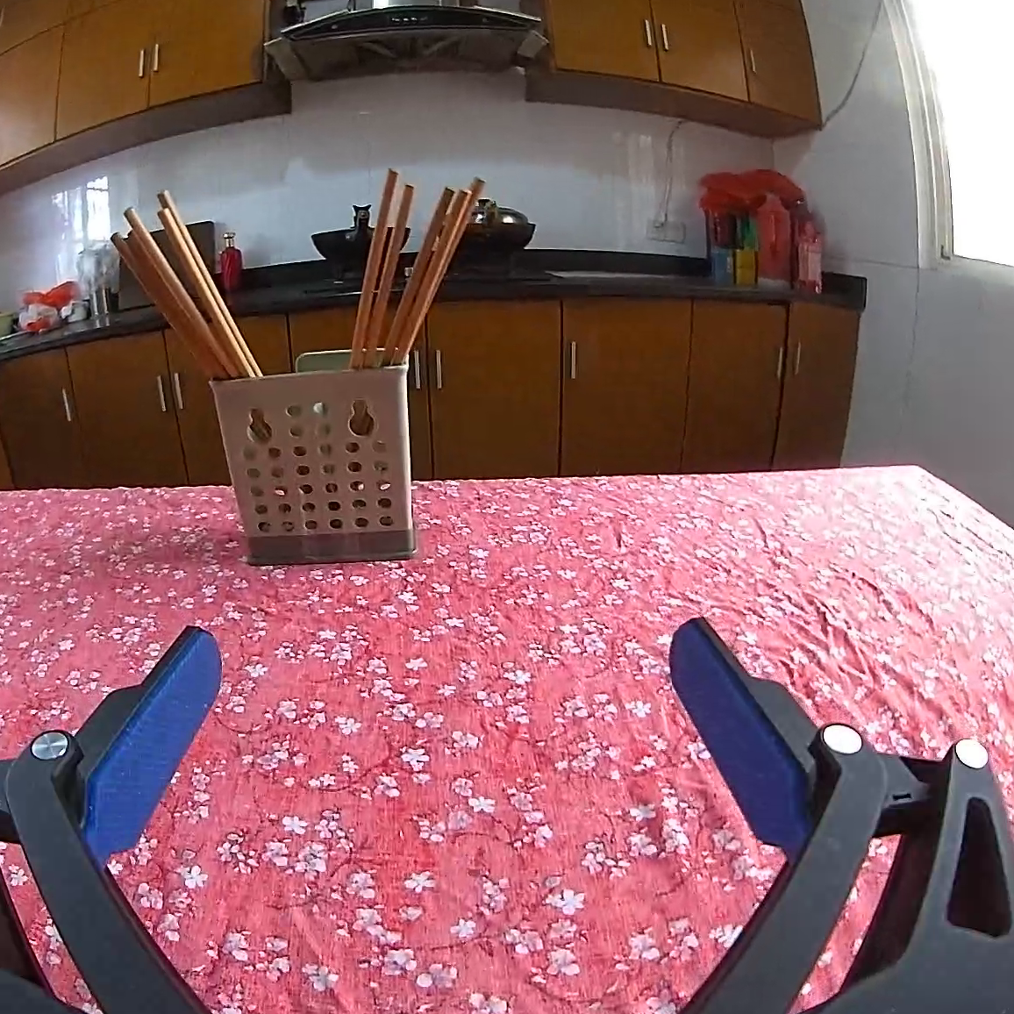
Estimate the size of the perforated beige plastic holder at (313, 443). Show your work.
True size ~ 15.6 cm
Opposite edges: (308, 354), (319, 562)
Apparent size = sqrt((319 - 308)**2 + (562 - 354)**2) = 208 px
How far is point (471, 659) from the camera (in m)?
0.292
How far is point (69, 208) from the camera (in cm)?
169.1
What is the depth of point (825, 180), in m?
1.491
